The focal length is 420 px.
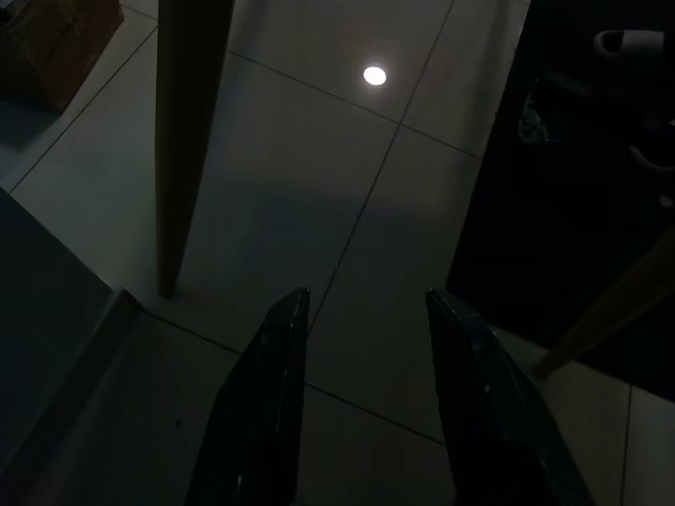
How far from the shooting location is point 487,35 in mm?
1097

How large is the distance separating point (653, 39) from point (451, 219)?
748 mm

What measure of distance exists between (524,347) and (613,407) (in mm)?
197

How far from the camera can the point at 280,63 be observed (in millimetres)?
981

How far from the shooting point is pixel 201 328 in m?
0.74

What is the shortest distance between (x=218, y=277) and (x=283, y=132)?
0.35 m

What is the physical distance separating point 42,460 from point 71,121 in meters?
0.63

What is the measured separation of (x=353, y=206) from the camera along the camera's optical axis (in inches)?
34.48

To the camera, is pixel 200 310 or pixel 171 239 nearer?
pixel 171 239

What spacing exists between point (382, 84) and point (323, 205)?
1.160ft

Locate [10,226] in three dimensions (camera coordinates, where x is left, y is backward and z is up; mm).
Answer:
(305, -388, 23)

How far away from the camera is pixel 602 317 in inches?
22.28

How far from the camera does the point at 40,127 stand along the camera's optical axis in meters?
0.84

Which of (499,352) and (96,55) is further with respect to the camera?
(96,55)

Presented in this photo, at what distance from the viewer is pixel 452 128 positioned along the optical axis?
0.98 m

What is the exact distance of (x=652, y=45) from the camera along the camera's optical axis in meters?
1.07

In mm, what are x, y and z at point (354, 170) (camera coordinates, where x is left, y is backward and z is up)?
(-35, -908, 174)

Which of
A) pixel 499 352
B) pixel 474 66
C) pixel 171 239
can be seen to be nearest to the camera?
pixel 499 352

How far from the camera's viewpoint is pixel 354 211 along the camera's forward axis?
87.1 centimetres

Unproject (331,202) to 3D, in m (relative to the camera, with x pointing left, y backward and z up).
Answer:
(0.014, -0.871, 0.100)

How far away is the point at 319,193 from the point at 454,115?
0.39 m

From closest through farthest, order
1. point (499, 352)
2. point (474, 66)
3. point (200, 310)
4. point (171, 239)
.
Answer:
point (499, 352)
point (171, 239)
point (200, 310)
point (474, 66)

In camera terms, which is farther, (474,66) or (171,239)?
(474,66)
